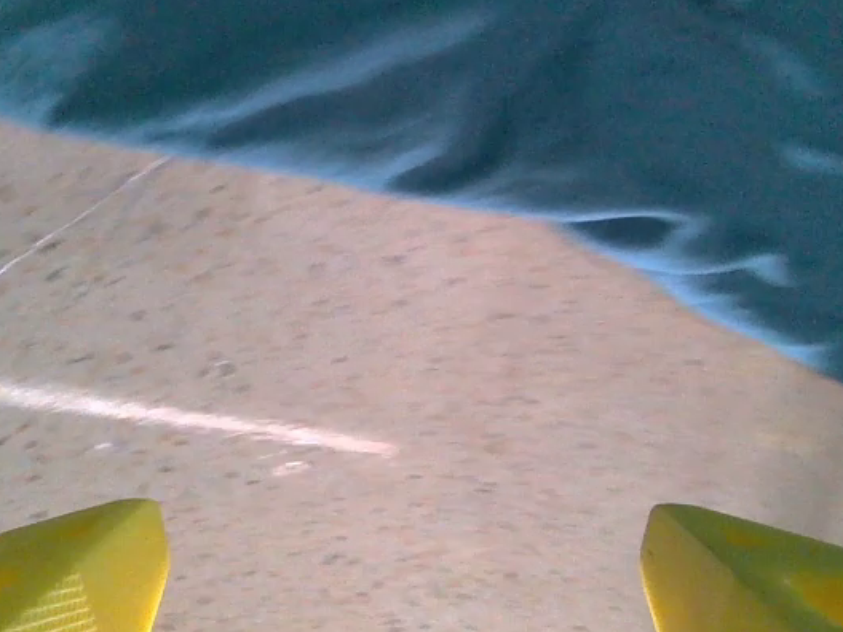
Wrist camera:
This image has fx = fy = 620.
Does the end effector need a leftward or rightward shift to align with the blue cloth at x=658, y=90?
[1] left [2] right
[2] right
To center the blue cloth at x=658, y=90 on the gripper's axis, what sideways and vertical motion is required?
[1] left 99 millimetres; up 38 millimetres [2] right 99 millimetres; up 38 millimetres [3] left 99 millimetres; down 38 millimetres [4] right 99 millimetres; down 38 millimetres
[2] right 99 millimetres; up 38 millimetres
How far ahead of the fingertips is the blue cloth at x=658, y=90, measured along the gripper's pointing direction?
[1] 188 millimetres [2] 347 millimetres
[1] 188 millimetres
